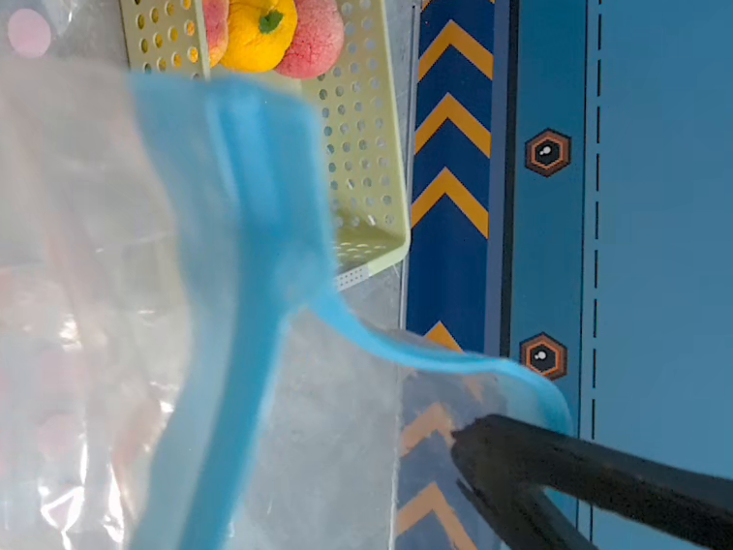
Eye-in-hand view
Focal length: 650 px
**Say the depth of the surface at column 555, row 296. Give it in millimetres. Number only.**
756

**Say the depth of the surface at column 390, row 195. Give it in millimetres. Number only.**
567

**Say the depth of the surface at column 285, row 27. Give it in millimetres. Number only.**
467

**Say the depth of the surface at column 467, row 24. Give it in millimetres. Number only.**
819

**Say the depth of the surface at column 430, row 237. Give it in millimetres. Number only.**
824

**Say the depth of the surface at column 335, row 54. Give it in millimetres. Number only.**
523

